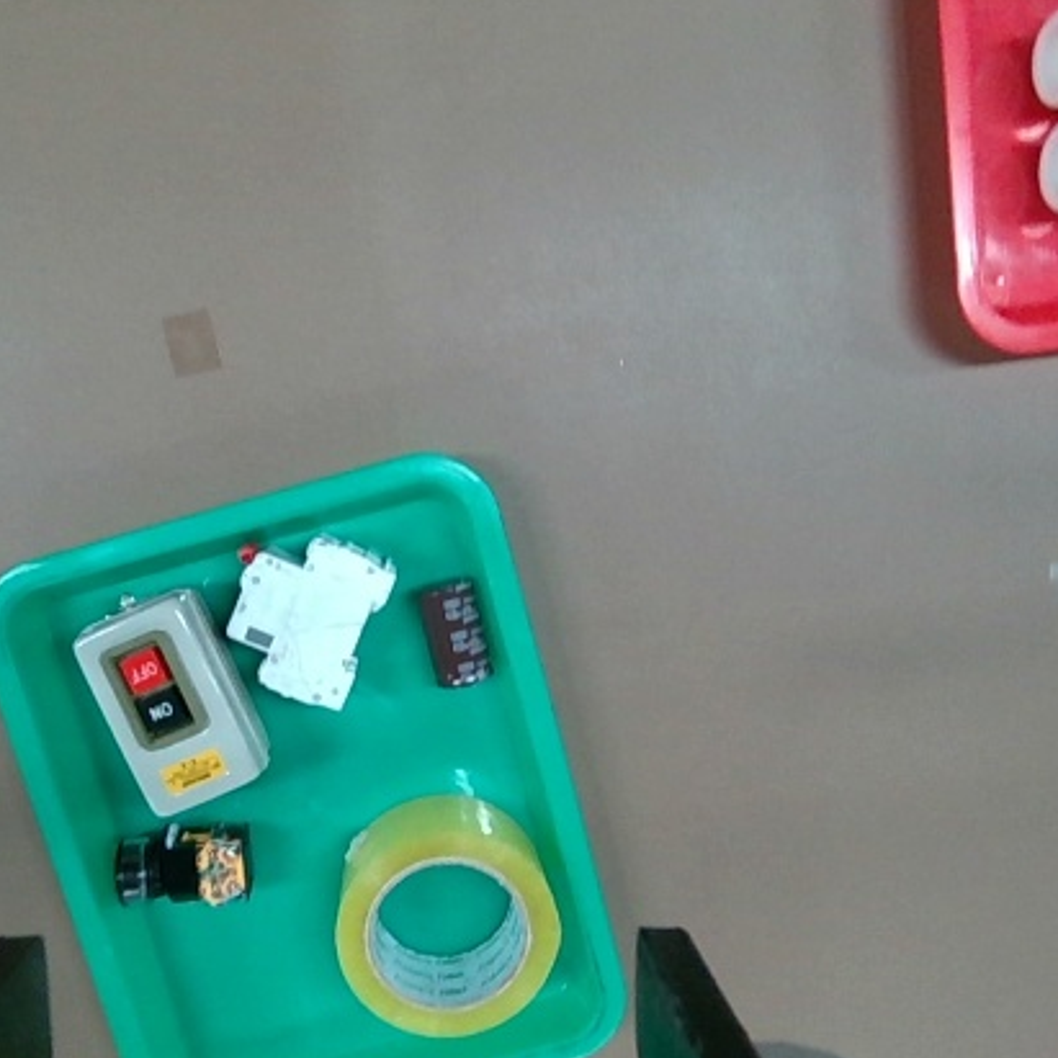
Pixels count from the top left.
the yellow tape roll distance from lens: 51 cm
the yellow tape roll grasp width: 11 cm
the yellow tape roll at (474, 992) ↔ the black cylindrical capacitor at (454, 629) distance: 19 cm
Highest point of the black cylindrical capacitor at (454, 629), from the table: 3 cm
